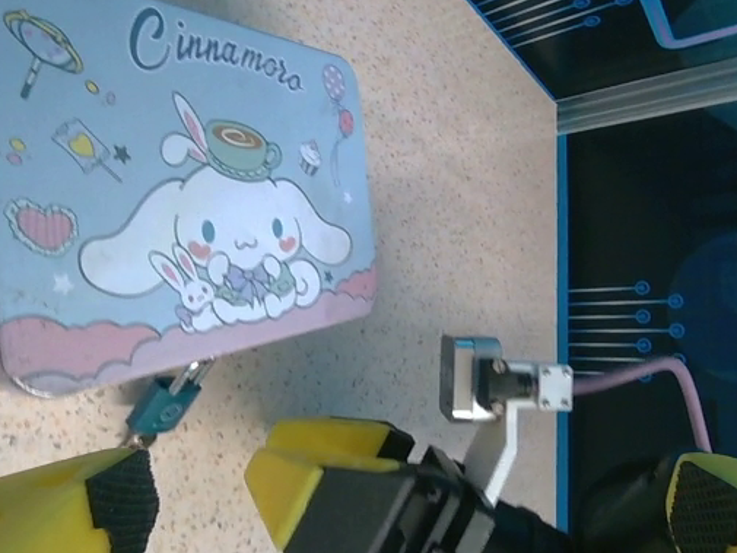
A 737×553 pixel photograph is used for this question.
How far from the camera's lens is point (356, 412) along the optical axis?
39.1cm

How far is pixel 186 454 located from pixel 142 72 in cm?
18.2

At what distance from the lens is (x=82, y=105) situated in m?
0.179

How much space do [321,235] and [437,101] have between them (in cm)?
29.2

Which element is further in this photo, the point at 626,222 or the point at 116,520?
the point at 626,222

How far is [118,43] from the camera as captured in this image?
19.0cm

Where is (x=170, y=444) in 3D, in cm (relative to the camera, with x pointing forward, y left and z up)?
(27.9, 9.6, -8.1)

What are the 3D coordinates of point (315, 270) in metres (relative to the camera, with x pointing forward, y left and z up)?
(0.258, 0.023, 0.003)

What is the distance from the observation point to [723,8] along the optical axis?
58.1cm

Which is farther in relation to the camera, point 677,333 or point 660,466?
point 677,333

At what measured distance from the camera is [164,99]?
20.2 centimetres

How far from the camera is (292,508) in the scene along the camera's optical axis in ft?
0.728

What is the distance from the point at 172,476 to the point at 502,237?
16.52 inches

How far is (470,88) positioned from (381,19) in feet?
0.487

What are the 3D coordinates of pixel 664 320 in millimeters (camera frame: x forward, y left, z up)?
(694, -373, -55)

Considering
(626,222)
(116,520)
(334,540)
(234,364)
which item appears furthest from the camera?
(626,222)

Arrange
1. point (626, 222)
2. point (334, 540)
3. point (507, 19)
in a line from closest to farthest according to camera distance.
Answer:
point (334, 540) < point (507, 19) < point (626, 222)

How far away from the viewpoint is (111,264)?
0.605ft

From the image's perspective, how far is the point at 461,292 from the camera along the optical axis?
1.696ft

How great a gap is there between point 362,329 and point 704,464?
0.324 meters

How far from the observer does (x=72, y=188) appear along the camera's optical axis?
176mm

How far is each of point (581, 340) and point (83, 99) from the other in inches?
27.59

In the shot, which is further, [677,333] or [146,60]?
[677,333]
